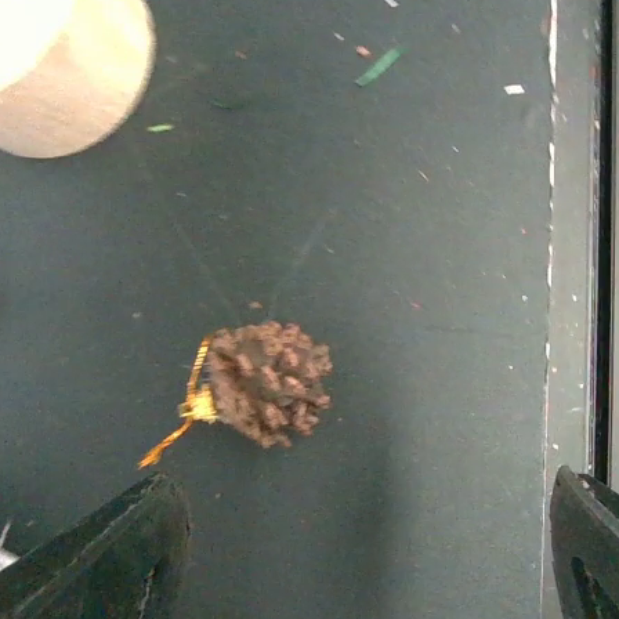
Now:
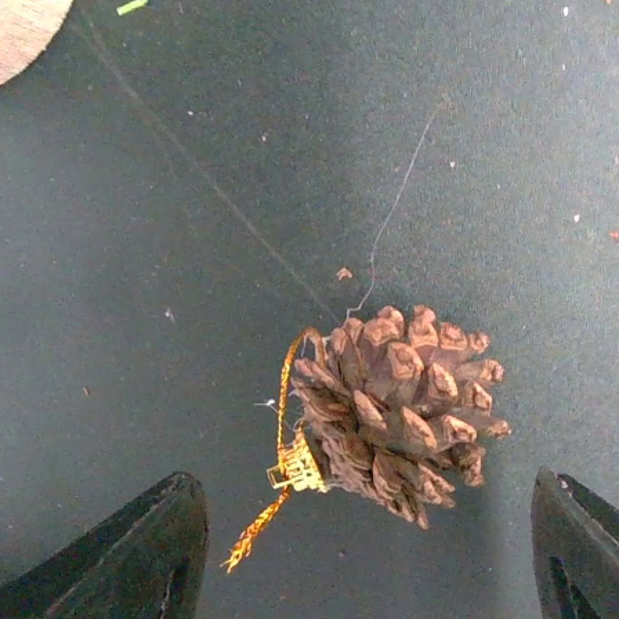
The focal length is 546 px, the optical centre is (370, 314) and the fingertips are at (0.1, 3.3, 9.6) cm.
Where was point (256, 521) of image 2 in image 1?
[167, 438]
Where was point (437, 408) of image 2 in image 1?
[284, 372]
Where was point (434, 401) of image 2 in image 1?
[283, 369]
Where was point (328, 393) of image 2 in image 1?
[224, 355]
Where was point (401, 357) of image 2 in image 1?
[269, 342]
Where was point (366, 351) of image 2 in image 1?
[254, 339]
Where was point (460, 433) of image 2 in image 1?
[294, 387]
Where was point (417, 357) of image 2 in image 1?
[280, 344]
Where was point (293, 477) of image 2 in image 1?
[194, 410]
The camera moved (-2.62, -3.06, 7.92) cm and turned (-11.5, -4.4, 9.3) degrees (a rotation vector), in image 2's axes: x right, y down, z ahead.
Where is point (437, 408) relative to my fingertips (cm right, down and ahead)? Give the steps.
Same point in image 1: (284, 372)
Lens distortion: small
Corrected for the turn = (284, 372) rotated by (11.5, 4.4, -9.3) degrees = (328, 272)
Disparity in y = 272 - 408 = -136 px
Pixels from centre = 272 - 314 = -42 px
Depth = (focal length * move down - pixels from centre * move ahead) / disparity = (546 * (-3.06) - (-42) * 7.92) / (-136) = (-1670.76 - (-332.64)) / (-136) = -1338.12 / (-136) = 9.8 cm
Right of the camera = (x - centre x) * depth / focal length = (437 - 370) * 9.8 / 546 = 1.2 cm
Down from the camera = (y - centre y) * depth / focal length = (408 - 314) * 9.8 / 546 = 1.7 cm
From the fingertips = (right, down, depth) - fingertips = (1.2, 1.7, 9.8) - (0.1, 3.3, 9.6) = (1.1, -1.6, 0.2) cm
Would closing now pinch that exact spot? maybe
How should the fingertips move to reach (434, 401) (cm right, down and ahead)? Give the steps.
Same point in image 1: (283, 369)
Lens distortion: small
Corrected for the turn = (283, 369) rotated by (11.5, 4.4, -9.3) degrees = (327, 269)
Disparity in y = 269 - 401 = -132 px
Pixels from centre = 269 - 314 = -45 px
Depth = (focal length * move down - pixels from centre * move ahead) / disparity = (546 * (-3.06) - (-45) * 7.92) / (-132) = (-1670.76 - (-356.4)) / (-132) = -1314.36 / (-132) = 10.0 cm
Right of the camera = (x - centre x) * depth / focal length = (434 - 370) * 10.0 / 546 = 1.2 cm
Down from the camera = (y - centre y) * depth / focal length = (401 - 314) * 10.0 / 546 = 1.6 cm
From the fingertips = (right, down, depth) - fingertips = (1.2, 1.6, 10.0) - (0.1, 3.3, 9.6) = (1.1, -1.7, 0.4) cm
Would closing now pinch that exact spot? maybe
